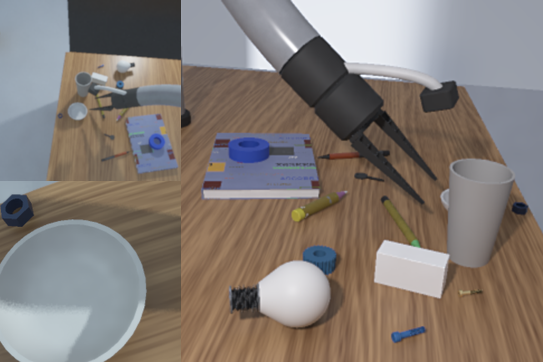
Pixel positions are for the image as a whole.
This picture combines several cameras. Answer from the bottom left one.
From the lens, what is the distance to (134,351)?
5.73 inches

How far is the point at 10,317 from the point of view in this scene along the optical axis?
0.153m

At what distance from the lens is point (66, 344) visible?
0.149 m

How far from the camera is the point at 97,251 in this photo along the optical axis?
0.162 m

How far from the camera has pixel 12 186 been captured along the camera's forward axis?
133.1 cm

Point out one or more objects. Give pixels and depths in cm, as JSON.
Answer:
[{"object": "nut", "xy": [13, 206], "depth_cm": 19.4}, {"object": "bowl", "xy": [68, 296], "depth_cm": 16.0}]
